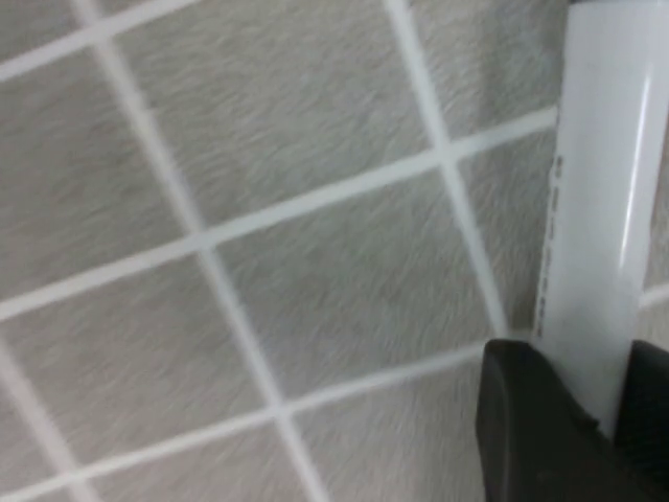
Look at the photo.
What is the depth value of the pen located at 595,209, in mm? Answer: 107 mm.
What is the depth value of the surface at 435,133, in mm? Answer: 118 mm.
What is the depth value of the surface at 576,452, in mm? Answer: 67 mm.
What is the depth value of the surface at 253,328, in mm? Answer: 134 mm.
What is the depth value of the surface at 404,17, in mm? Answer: 110 mm.
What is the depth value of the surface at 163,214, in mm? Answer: 125 mm.
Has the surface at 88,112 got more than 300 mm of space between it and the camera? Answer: No.
